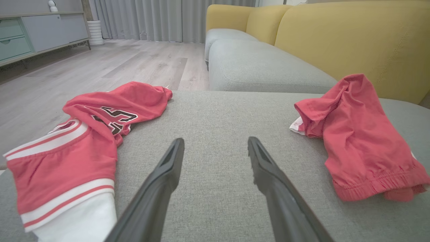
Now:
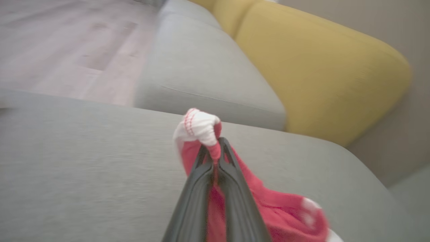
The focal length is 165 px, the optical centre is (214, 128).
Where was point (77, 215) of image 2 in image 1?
[237, 121]
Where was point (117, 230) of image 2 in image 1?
[260, 125]
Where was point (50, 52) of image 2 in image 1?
hidden
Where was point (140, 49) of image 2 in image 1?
[195, 75]
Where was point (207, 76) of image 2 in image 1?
[265, 69]
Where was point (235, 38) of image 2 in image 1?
[273, 44]
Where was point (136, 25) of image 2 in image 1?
[186, 58]
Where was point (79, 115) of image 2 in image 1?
[207, 92]
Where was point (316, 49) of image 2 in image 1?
[358, 25]
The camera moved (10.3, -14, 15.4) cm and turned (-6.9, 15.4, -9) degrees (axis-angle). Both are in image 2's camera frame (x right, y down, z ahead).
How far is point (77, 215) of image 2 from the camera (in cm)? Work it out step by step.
Match in image 1: (237, 121)
Lens distortion: too large to triangulate
Depth by eye ≈ 16.0 cm
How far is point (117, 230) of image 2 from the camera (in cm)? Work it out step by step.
Match in image 1: (260, 125)
Lens distortion: small
With the camera's turn undone = (260, 125) rotated by (6.9, -15.4, 9) degrees = (216, 109)
Shift in y = 109 − 230 = -121 px
Pixels from centre = 109 − 128 = -19 px
Depth = (focal length × move down − pixels from centre × move ahead) / shift = (165 × (-14) − (-19) × 15.4) / (-121) = (-2310 − (-292.6)) / (-121) = -2017.4 / (-121) = 16.7 cm
